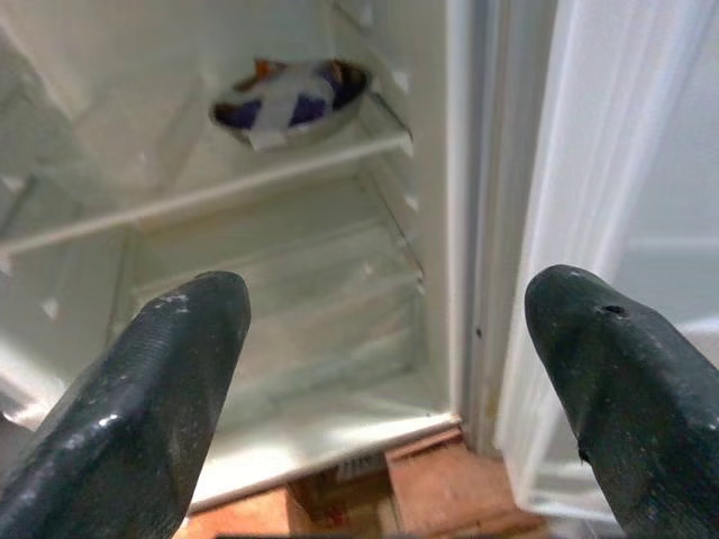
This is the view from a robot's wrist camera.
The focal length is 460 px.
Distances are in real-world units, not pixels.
Between pixel 247,267 and pixel 372,305, the distance is 194mm.
The scene depth at the dish located at 291,100 is 441mm.
Measured from the camera, pixel 247,267 is 650mm away.
